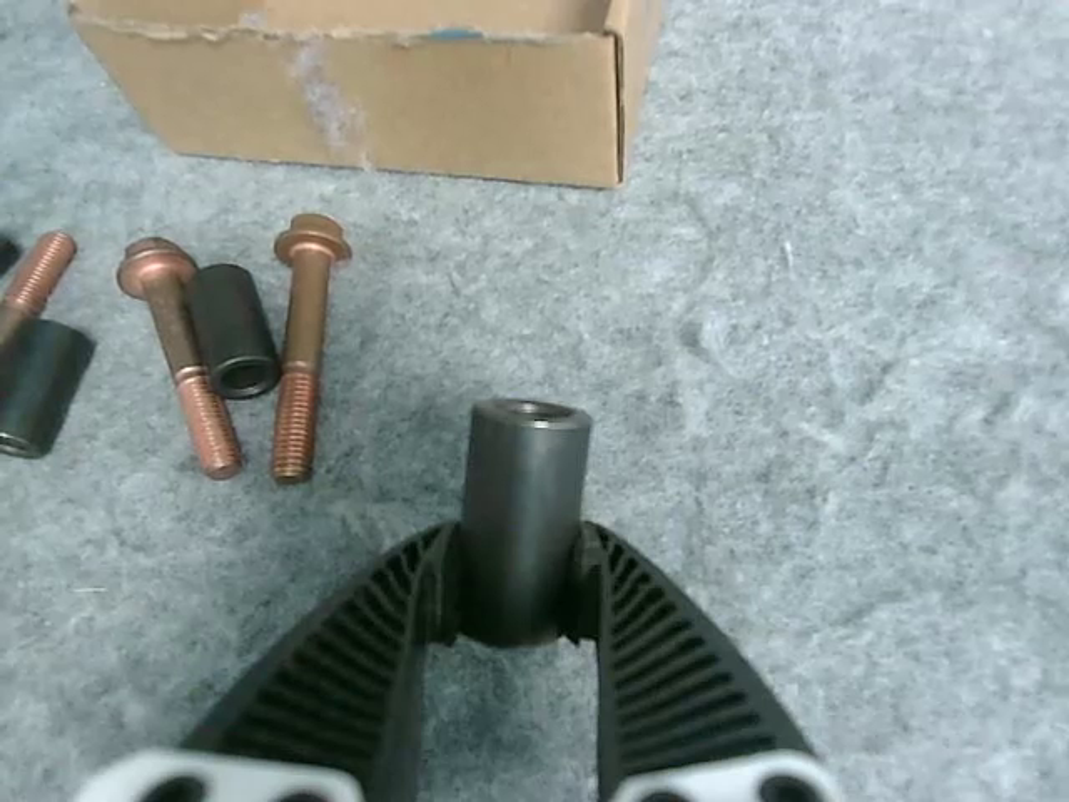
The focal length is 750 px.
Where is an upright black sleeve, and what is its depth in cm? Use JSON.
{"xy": [526, 485], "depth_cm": 11.2}
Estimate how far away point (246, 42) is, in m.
0.194
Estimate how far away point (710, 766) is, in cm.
7.5
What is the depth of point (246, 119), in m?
0.222
